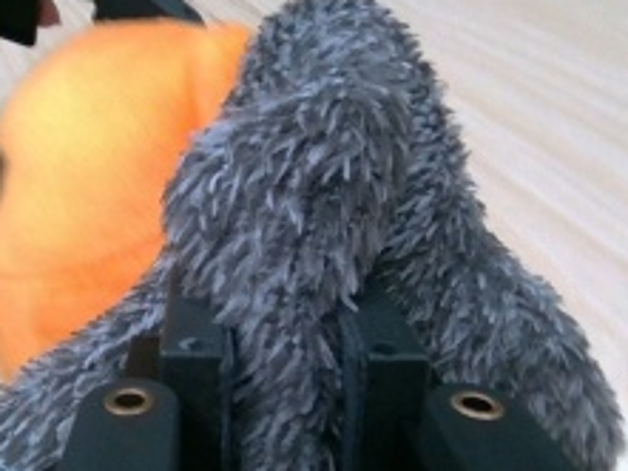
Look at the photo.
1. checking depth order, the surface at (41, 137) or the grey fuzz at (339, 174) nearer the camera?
grey fuzz at (339, 174)
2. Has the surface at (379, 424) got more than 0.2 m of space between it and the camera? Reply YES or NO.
NO
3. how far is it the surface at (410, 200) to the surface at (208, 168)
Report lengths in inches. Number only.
1
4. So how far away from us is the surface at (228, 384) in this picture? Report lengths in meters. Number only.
0.07
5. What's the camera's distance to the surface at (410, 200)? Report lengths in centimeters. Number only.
9
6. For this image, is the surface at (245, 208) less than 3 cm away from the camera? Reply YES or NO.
NO
